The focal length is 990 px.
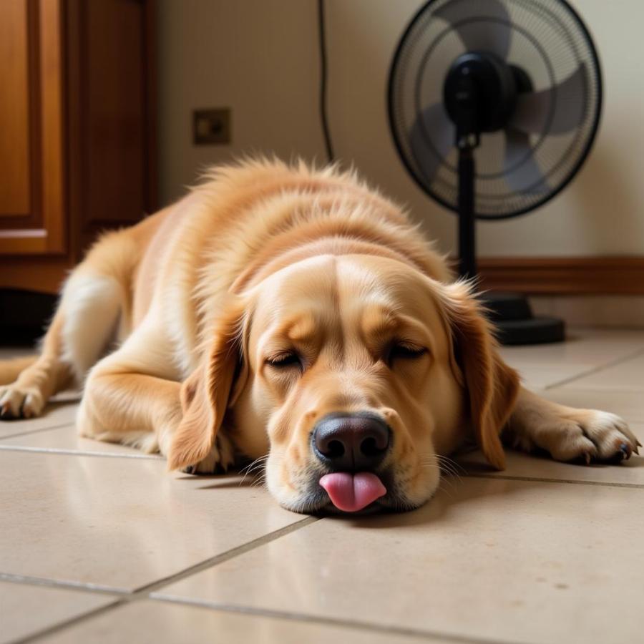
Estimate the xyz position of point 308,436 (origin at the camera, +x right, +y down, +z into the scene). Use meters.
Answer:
(-0.02, 0.15, 1.28)

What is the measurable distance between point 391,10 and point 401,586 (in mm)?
3547

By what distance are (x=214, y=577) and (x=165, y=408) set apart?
765mm

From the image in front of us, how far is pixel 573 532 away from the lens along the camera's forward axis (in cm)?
118

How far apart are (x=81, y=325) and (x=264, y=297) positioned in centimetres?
110

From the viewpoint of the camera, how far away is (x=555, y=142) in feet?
10.4

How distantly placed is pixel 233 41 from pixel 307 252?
119 inches

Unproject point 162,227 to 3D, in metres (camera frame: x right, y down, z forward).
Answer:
(-0.39, -0.23, 2.44)

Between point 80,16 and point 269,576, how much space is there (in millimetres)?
3160

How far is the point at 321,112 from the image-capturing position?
169 inches

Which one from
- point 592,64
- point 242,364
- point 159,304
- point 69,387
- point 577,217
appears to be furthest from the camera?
point 577,217

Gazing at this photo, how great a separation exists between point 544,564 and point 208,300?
100 cm

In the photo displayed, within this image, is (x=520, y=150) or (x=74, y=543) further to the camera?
(x=520, y=150)

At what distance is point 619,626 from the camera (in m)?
0.86

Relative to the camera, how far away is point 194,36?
177 inches

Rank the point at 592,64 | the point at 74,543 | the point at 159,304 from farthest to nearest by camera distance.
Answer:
the point at 592,64 > the point at 159,304 > the point at 74,543

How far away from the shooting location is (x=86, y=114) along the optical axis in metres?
3.77

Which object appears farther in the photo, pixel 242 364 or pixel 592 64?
pixel 592 64

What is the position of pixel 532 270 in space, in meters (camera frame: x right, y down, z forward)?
(0.86, -0.21, 4.03)

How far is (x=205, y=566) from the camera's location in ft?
3.45

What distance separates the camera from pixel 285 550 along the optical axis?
1.11 meters

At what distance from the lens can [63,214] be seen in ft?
11.6

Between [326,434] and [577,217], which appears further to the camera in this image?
[577,217]
